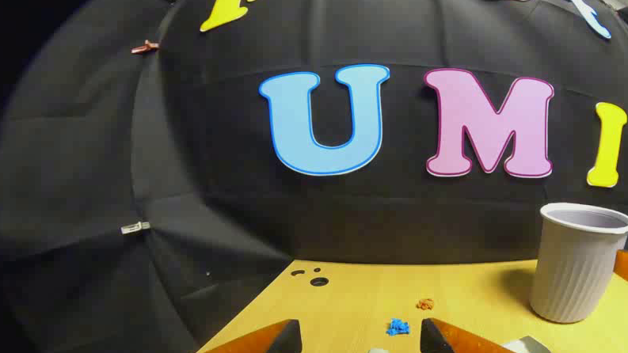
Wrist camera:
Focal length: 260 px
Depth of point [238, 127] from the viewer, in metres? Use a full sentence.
The distance between the lens and point [238, 127] is 0.668 m.

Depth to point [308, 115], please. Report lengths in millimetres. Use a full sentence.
Relative to the camera, point [308, 115] sits at a depth of 596 mm.

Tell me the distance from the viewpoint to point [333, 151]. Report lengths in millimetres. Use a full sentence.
From where the picture was taken, point [333, 151] is about 603 mm away.

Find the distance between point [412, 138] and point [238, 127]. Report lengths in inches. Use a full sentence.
Between point [412, 138] and point [238, 127], the distance is 17.8 in.

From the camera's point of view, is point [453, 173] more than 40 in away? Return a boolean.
false

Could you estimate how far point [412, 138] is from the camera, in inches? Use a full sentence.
Measured from the camera, point [412, 138] is 21.5 in away.

